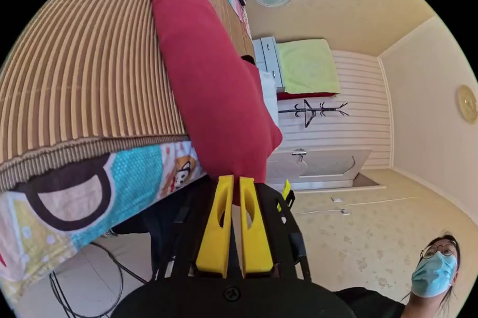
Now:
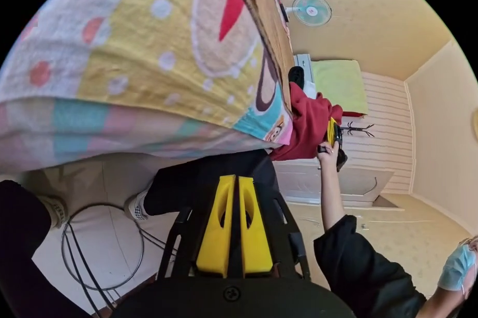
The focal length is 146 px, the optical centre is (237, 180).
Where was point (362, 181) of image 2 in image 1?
[339, 162]
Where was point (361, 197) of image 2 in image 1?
[340, 177]
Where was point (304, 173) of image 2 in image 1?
[277, 160]
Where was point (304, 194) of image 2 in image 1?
[282, 181]
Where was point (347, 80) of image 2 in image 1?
[316, 60]
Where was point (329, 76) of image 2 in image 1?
[296, 57]
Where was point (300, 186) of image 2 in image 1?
[277, 173]
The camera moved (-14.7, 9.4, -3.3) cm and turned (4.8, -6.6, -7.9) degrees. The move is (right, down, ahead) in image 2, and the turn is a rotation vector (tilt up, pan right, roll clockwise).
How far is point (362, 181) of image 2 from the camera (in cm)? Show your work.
Match in image 1: (339, 162)
Lens distortion: too large to triangulate
Depth by eye ≈ 198.0 cm
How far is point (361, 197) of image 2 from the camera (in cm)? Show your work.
Match in image 1: (340, 177)
Lens distortion: too large to triangulate
Depth by eye ≈ 225.1 cm
